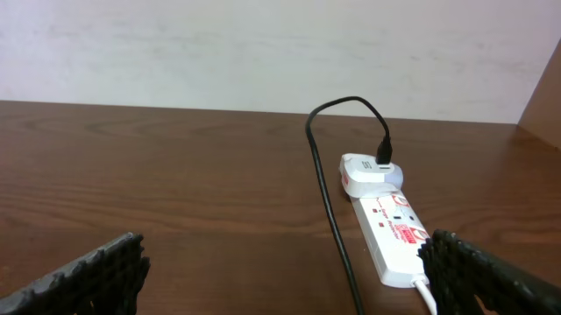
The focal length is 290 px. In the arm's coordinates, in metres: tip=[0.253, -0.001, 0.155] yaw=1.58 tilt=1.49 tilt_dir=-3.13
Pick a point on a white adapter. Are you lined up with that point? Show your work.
White adapter: at (368, 171)
Going straight down, the gripper lands: below the picture
Offset right in the picture: about 0.109 m
Offset up in the picture: about 0.224 m
Picture right, in the arm's axes = (cos(yaw), sin(yaw)) = (cos(1.58), sin(1.58)) = (-0.009, 1.000)
Picture up, in the arm's axes = (-sin(yaw), cos(yaw)) = (-1.000, -0.009)
Move = offset right * picture right + offset up * picture up = 0.109 * (-0.009, 1.000) + 0.224 * (-1.000, -0.009) = (-0.225, 0.107) m
Target = tip + move = (0.253, -0.001) + (-0.225, 0.107) = (0.028, 0.106) m
Length of the move = sqrt((-0.225)^2 + 0.107^2) = 0.249 m
Lined up (within 0.02 m)? 0.249 >= 0.02, so no
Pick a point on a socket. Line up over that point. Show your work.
Socket: at (390, 222)
Going straight down, the gripper lands: below the picture
Offset right in the picture: about 0.126 m
Offset up in the picture: about 0.170 m
Picture right, in the arm's axes = (cos(yaw), sin(yaw)) = (cos(1.58), sin(1.58)) = (-0.009, 1.000)
Picture up, in the arm's axes = (-sin(yaw), cos(yaw)) = (-1.000, -0.009)
Move = offset right * picture right + offset up * picture up = 0.126 * (-0.009, 1.000) + 0.170 * (-1.000, -0.009) = (-0.171, 0.124) m
Target = tip + move = (0.253, -0.001) + (-0.171, 0.124) = (0.082, 0.123) m
Length of the move = sqrt((-0.171)^2 + 0.124^2) = 0.211 m
Already lined up (within 0.02 m)? 0.211 >= 0.02, so no
